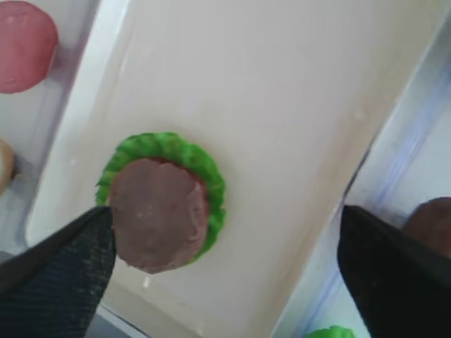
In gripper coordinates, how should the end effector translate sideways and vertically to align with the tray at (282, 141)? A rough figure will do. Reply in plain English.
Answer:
The sideways and vertical offset from the gripper's axis to the tray at (282, 141) is 5 centimeters to the right and 2 centimeters down.
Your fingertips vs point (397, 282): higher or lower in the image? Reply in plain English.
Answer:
In the image, the fingertips appear higher than point (397, 282).
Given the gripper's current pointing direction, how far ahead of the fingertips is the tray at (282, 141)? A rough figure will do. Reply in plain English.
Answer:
The tray at (282, 141) lies ahead of the gripper tips, along the gripper axis, by 16 centimeters.
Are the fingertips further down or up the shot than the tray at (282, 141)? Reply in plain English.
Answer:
The fingertips are further down in the shot.
